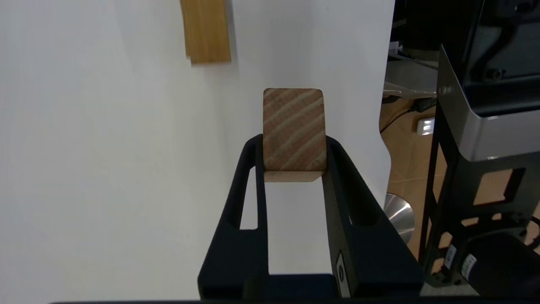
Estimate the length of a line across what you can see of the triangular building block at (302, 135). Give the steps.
Real span ≈ 2.4 cm
Edge pixels: (263, 135), (325, 135)
Span in pixels = 325 - 263 = 62 px
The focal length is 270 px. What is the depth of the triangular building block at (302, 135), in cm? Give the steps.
Distance = focal length × real span / span in pixels = 270 × 2.4 / 62 = 10.5 cm
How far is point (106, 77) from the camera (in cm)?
23.2
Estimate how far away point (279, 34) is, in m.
0.24
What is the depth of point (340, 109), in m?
0.28
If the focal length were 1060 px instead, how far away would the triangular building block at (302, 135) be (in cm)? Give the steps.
Distance = focal length × real span / span in pixels = 1060 × 2.4 / 62 = 41.0 cm
